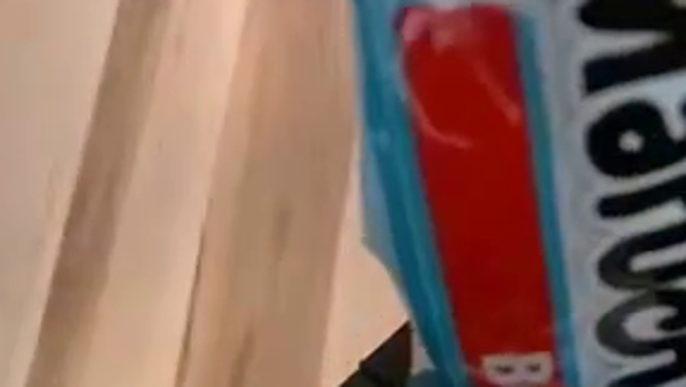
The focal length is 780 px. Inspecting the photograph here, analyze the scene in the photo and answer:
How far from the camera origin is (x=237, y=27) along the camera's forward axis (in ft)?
0.92

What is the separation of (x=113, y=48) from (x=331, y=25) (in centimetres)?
7.4

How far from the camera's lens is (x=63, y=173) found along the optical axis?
0.28 meters

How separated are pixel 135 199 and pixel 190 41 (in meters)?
0.06

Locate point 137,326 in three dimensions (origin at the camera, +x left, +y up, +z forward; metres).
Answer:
(0.061, -0.041, 0.258)

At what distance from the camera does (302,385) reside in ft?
0.80

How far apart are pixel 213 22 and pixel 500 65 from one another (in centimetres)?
24.4

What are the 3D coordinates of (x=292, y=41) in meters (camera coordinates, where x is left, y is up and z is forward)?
(0.016, 0.052, 0.275)

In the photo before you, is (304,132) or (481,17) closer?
(481,17)

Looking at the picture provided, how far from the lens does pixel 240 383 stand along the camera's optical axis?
24.7cm

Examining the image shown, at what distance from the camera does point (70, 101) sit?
0.28 metres

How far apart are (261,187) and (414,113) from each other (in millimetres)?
213

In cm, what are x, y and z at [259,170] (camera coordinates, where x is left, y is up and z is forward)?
(2.5, 0.8, 26.4)

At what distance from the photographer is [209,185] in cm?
26.6

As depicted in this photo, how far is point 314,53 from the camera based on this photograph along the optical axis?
0.27m

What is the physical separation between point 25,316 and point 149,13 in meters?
0.11

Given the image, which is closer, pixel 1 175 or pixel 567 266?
pixel 567 266

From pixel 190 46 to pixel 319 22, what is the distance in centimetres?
4.4

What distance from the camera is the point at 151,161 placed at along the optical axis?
0.891 feet

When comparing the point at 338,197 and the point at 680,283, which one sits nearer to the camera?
the point at 680,283

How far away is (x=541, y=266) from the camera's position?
0.181 feet
